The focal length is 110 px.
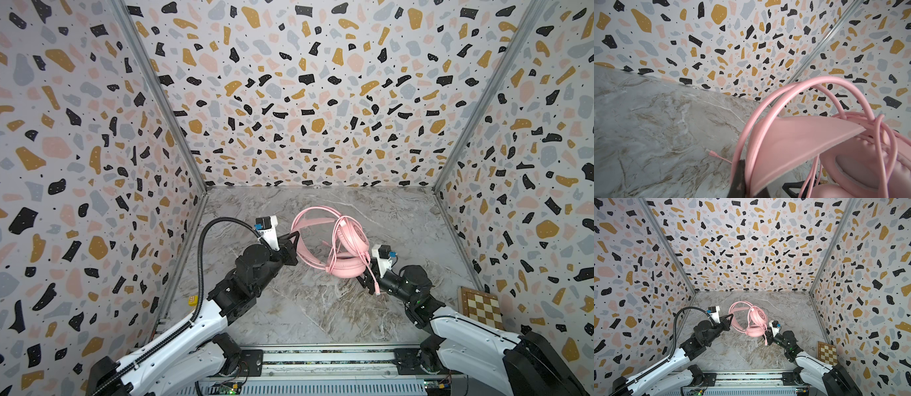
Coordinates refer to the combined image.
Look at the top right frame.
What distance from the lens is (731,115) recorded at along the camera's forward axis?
0.57 meters

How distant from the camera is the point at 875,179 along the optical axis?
12.0 cm

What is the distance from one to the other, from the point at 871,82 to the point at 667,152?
921 millimetres

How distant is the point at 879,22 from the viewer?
0.56 meters

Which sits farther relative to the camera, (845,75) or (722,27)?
(845,75)

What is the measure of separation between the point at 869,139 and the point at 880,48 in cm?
74.4

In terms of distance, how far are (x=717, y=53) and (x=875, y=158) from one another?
57.7 centimetres

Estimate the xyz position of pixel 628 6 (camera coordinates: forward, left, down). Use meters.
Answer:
(0.336, 0.366, -0.279)

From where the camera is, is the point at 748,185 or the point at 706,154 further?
the point at 706,154

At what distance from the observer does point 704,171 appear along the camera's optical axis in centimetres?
34.1

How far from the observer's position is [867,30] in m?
0.59

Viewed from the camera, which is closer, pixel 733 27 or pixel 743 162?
pixel 743 162

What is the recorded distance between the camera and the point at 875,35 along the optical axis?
1.871ft

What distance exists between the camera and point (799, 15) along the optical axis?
1.828ft

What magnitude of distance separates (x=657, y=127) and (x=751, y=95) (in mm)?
570

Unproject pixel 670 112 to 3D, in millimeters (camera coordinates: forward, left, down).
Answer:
(409, 293, 25)

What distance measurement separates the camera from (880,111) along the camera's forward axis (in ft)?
1.74
